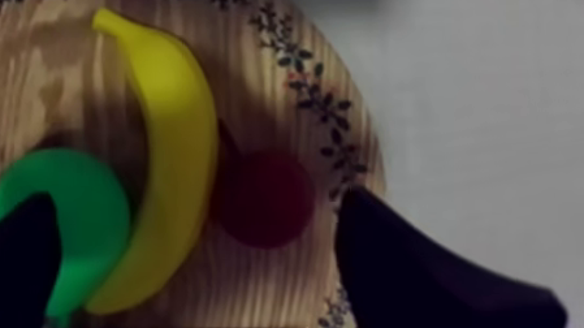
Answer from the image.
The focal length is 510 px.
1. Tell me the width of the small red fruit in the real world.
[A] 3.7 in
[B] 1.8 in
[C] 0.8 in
B
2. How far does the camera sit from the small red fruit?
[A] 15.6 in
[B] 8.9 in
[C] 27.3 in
B
